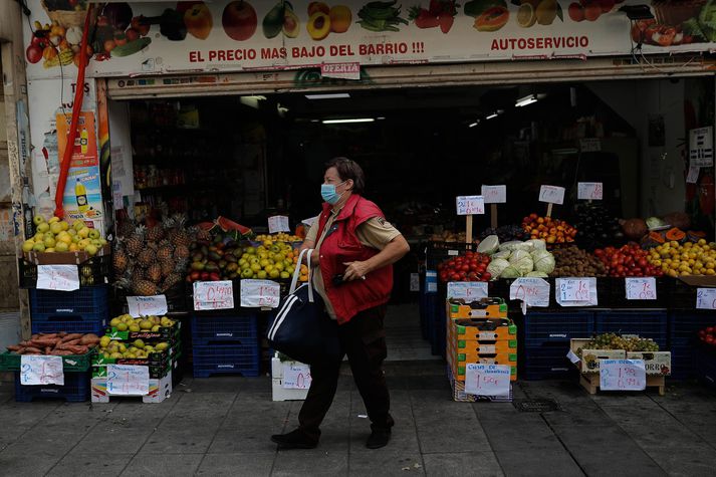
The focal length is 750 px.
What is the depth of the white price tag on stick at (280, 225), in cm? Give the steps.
Edge pixels: (267, 224), (289, 224)
True size: about 25.0 cm
Size in pixels = 289 - 267 = 22 px
Depth = focal length * true size / size in pixels = 750 * 25.0 / 22 = 852.3 cm
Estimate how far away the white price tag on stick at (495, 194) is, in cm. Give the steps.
Edge pixels: (481, 194), (506, 194)
True size: about 27.6 cm
Size in pixels = 506 - 481 = 25 px
Depth = focal length * true size / size in pixels = 750 * 27.6 / 25 = 828.0 cm
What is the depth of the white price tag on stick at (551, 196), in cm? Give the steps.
Edge pixels: (538, 194), (564, 194)
True size: about 28.8 cm
Size in pixels = 564 - 538 = 26 px
Depth = focal length * true size / size in pixels = 750 * 28.8 / 26 = 830.8 cm
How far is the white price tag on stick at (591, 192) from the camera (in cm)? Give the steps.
Edge pixels: (577, 191), (603, 191)
True size: about 29.9 cm
Size in pixels = 603 - 577 = 26 px
Depth = focal length * true size / size in pixels = 750 * 29.9 / 26 = 862.5 cm
